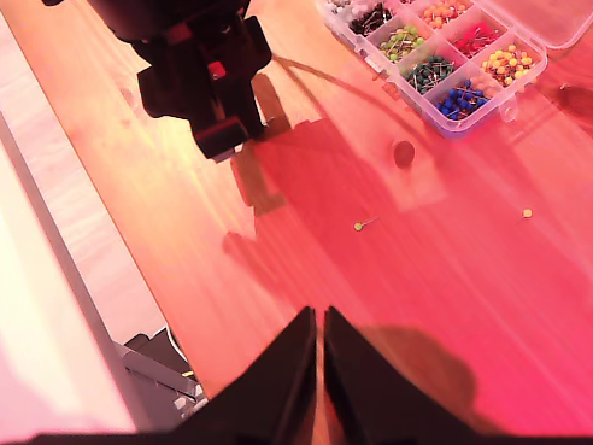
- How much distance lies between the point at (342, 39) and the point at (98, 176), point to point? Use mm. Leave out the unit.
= 166
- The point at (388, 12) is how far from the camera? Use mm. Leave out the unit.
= 310
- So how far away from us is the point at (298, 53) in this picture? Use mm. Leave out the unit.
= 325
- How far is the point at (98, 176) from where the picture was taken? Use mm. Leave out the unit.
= 327
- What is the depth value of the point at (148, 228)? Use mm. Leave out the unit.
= 305
